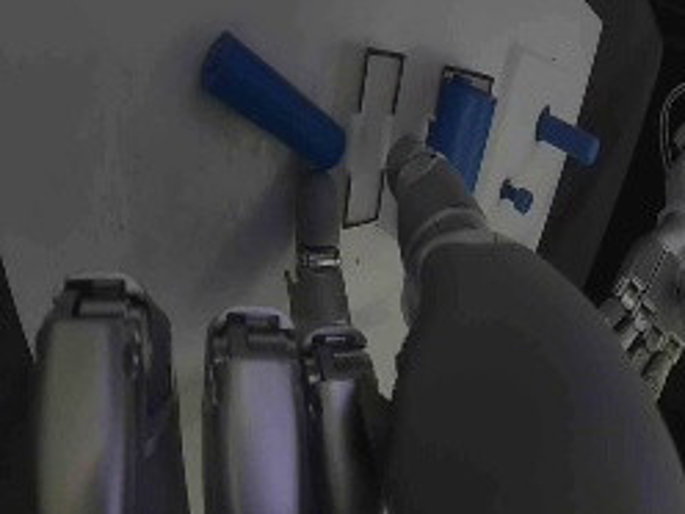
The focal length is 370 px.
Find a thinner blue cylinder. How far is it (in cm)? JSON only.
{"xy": [233, 75], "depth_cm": 9.5}
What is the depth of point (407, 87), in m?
0.159
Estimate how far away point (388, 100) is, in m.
0.149
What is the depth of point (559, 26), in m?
0.234
